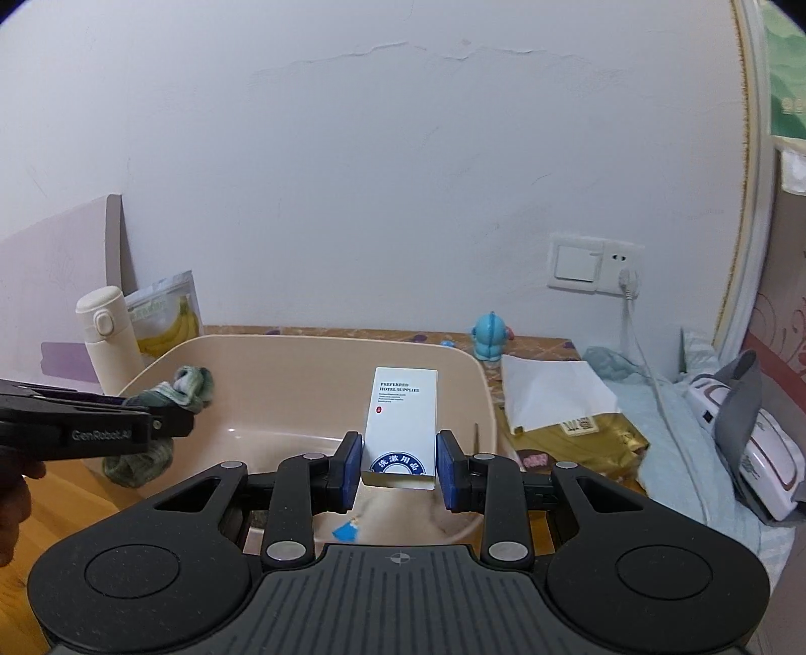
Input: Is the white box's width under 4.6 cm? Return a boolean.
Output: true
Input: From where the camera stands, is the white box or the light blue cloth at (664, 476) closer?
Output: the white box
